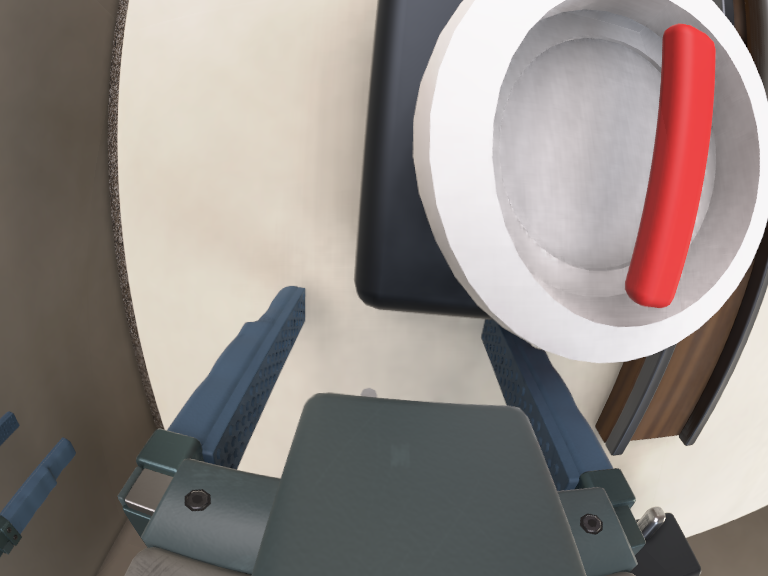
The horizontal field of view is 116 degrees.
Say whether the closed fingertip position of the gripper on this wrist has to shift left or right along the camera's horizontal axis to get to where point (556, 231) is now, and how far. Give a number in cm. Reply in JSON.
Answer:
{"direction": "right", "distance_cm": 3.5}

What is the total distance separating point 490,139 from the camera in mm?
56

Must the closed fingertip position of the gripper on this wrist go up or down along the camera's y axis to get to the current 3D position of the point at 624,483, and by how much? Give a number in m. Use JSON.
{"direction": "down", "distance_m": 0.034}

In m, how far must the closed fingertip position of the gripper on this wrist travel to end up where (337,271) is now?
0.036

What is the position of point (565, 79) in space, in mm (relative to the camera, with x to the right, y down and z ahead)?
(40, -46, 68)

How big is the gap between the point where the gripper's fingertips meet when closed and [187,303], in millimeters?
117

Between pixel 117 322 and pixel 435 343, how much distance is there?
121.5 centimetres

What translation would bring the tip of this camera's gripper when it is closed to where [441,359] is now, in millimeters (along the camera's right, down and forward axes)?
(25, 27, 30)

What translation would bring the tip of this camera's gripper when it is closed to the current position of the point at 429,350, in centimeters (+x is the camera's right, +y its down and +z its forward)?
(1.9, 2.2, 2.8)

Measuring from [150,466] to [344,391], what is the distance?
150 millimetres

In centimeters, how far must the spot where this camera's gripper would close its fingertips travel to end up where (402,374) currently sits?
5.0

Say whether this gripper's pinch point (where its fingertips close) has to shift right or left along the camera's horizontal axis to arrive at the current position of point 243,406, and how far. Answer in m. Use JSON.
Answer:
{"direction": "left", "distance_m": 0.042}

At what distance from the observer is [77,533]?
0.699 metres

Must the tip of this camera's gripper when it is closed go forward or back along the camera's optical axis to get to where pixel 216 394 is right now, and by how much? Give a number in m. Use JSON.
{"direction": "back", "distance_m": 0.078}

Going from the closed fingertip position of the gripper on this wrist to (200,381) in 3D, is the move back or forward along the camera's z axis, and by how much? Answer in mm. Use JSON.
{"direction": "forward", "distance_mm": 43}

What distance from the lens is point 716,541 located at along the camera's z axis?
0.907m

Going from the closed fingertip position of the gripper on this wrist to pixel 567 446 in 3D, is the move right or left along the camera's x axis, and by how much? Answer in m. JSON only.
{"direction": "right", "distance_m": 0.042}

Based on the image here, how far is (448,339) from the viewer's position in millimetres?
193

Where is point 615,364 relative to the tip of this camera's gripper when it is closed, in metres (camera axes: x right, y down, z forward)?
(0.135, 0.035, 0.029)

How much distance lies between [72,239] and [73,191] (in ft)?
0.426
